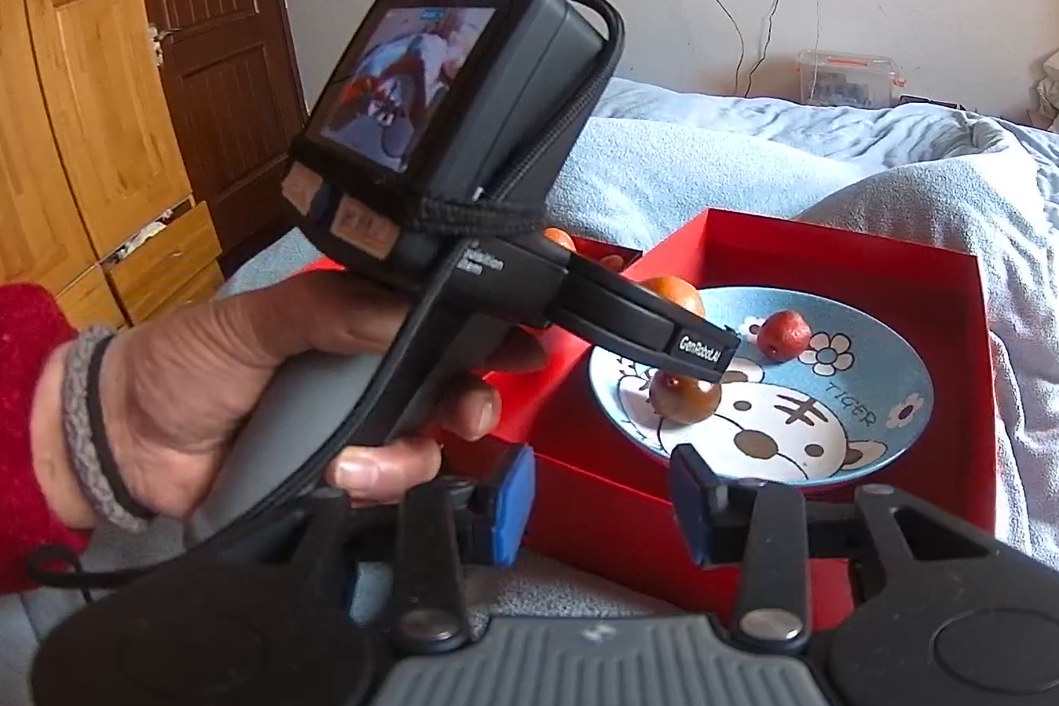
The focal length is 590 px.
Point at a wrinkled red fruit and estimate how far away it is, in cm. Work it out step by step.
Location: (782, 336)
Opposite edges: (762, 352), (804, 320)
Apparent span = √((804 - 762)² + (352 - 320)²) = 53 px
Actual span ≈ 3.5 cm
Distance = focal length · actual span / apparent span = 590 · 3.5 / 53 = 39.0 cm
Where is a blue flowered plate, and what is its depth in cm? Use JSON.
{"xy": [829, 418], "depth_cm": 32.7}
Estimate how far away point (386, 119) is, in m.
0.14
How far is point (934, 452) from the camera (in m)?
0.28
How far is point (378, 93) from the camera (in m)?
0.14
